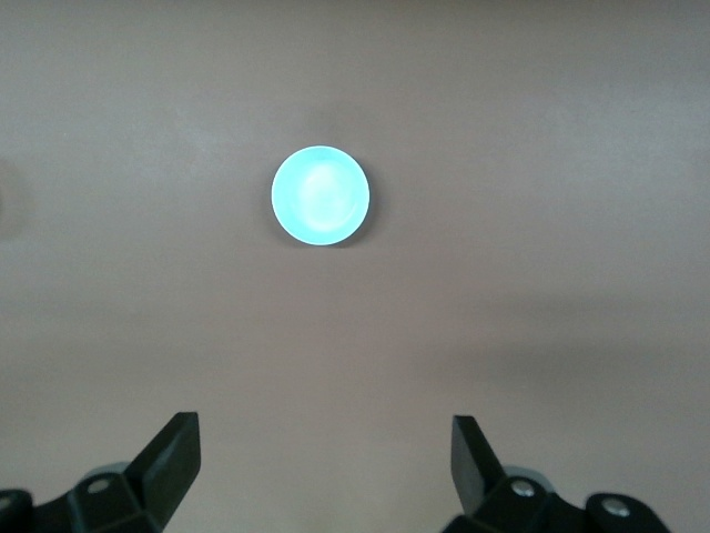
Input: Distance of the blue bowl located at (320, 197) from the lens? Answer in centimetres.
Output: 55.9
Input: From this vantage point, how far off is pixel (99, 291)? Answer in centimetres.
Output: 59.7
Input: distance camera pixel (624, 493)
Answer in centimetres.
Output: 62.0
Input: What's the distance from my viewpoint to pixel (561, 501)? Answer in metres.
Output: 0.105
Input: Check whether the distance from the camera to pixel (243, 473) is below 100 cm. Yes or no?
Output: yes
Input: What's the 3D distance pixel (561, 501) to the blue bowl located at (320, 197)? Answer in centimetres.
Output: 48.8
